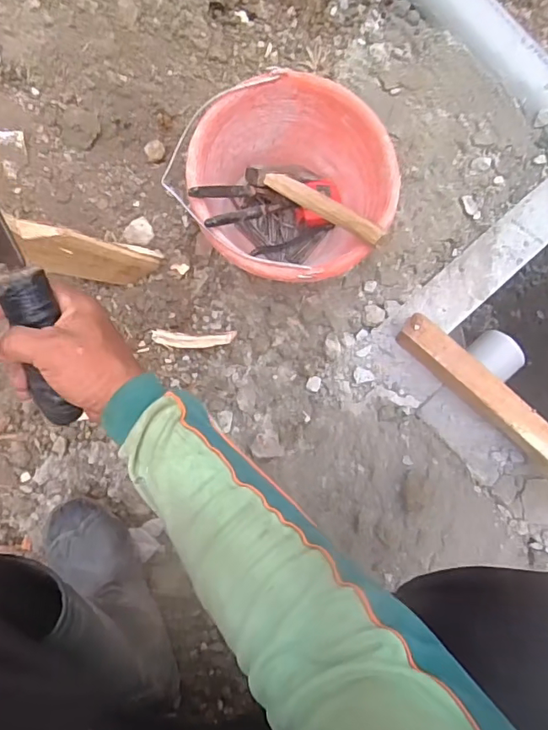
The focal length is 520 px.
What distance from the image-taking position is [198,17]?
0.752 metres

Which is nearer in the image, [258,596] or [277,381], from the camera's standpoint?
[258,596]

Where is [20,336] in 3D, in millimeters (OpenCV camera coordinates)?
(-181, -20, 371)

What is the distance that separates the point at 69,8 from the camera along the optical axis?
2.213 feet

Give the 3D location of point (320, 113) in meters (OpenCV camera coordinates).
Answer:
(0.058, -0.315, 0.649)

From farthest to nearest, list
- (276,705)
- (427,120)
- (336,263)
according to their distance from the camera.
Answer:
(427,120) > (336,263) > (276,705)

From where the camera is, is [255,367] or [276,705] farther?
[255,367]

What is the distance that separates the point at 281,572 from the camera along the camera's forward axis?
34.4 cm

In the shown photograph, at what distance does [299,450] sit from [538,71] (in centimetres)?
65.5

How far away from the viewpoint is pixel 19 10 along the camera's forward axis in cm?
66.1

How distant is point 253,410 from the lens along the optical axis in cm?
72.0

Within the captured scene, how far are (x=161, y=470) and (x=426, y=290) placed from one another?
0.512 meters

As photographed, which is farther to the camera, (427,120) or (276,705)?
(427,120)

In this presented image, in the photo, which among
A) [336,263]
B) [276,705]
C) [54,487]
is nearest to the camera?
[276,705]

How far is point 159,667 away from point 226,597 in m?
0.250

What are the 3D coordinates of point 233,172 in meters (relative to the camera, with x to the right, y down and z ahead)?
(-0.055, -0.265, 0.714)

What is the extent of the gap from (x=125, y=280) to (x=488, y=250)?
51.6 centimetres

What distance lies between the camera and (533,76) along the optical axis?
0.766m

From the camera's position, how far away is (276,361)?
72.8 centimetres

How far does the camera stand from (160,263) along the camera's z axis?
0.719 meters

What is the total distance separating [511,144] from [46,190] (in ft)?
2.176

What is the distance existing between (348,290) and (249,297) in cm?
14.2

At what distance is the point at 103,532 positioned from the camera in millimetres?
633
